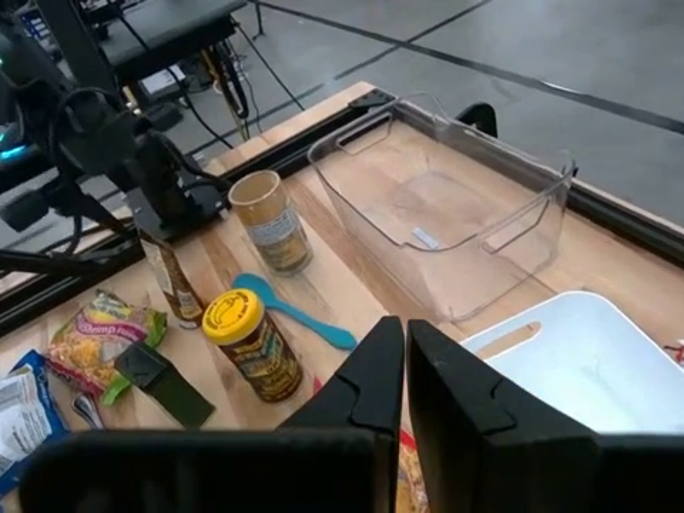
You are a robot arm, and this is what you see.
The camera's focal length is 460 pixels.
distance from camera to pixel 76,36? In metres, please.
0.554 m.

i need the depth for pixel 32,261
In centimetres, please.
60.3 cm.

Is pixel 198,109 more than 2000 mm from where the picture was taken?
Yes.

